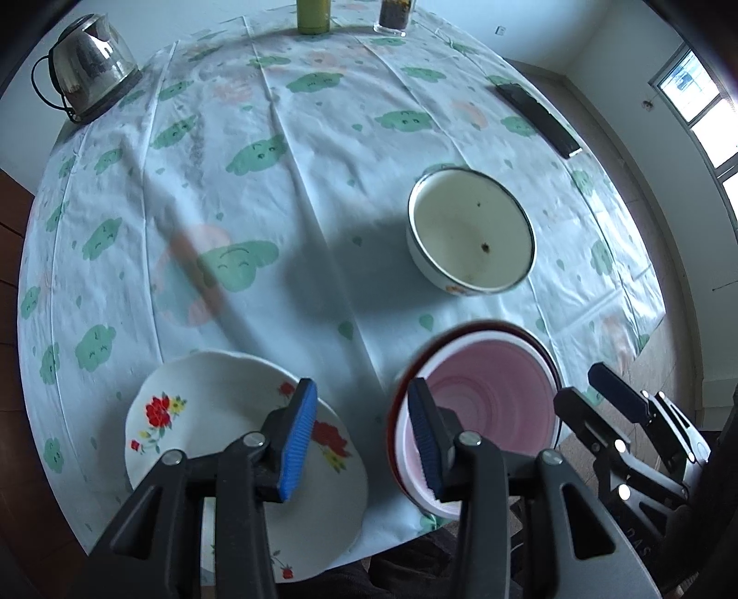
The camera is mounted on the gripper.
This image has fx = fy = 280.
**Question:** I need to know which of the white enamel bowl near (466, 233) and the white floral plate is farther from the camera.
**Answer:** The white enamel bowl, I'd say.

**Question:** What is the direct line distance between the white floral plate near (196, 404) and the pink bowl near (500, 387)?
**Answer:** 8.4 in

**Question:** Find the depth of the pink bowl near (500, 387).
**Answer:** Approximately 7.0 in.

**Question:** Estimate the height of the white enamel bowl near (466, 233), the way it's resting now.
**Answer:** Its top is 1.8 in up.

